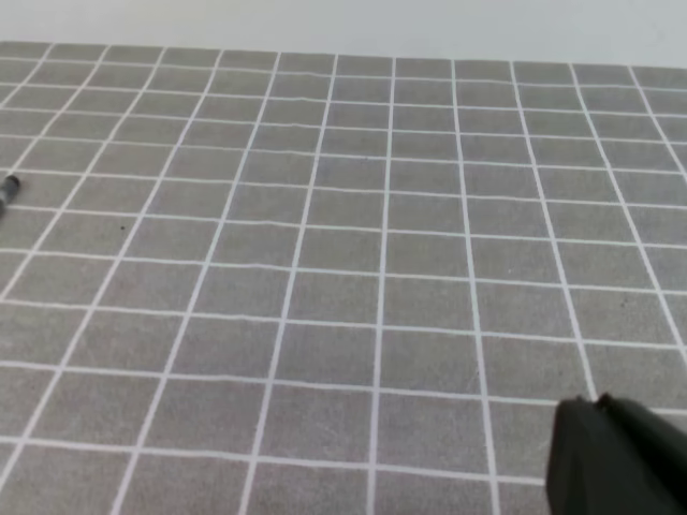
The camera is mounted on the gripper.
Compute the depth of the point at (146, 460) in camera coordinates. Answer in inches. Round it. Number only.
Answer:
11
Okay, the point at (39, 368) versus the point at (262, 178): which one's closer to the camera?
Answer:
point at (39, 368)
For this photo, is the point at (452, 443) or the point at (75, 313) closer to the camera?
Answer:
point at (452, 443)
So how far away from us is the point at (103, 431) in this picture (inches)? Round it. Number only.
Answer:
11
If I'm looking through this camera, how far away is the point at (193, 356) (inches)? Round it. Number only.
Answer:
12
